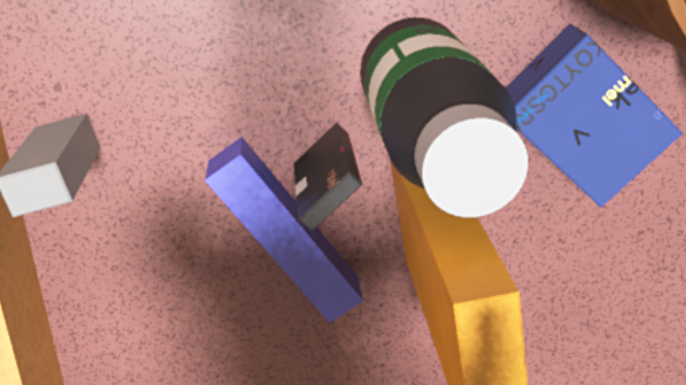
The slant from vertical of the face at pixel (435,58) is 0 deg.
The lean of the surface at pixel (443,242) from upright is 0 deg.
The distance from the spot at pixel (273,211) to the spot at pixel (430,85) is 10.1 cm.
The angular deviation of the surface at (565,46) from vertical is 1 deg.
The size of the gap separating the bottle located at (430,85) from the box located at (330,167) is 1.5 cm.
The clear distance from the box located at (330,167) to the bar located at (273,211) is 1.0 cm.
